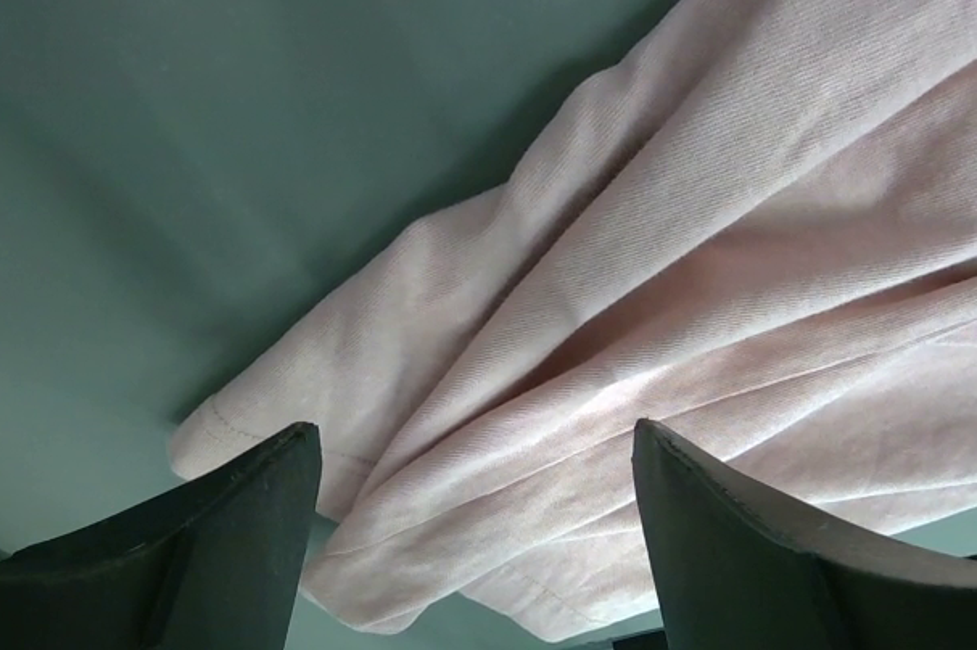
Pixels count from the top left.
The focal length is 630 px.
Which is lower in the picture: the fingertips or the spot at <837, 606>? the spot at <837, 606>
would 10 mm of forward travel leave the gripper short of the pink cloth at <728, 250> yes
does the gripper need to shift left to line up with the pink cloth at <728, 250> no
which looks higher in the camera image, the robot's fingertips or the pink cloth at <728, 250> the pink cloth at <728, 250>
